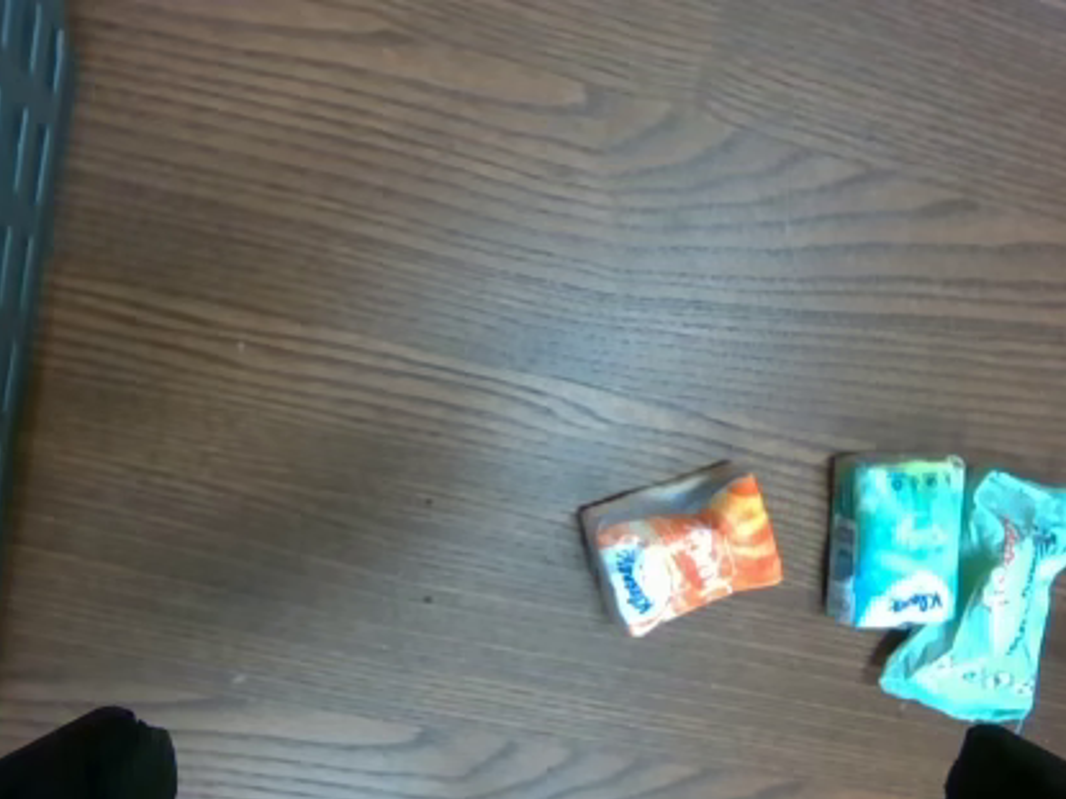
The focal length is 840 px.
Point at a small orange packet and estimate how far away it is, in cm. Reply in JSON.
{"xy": [681, 535], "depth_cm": 34.1}
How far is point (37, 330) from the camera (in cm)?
32.4
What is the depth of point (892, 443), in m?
0.39
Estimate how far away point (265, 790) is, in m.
0.36
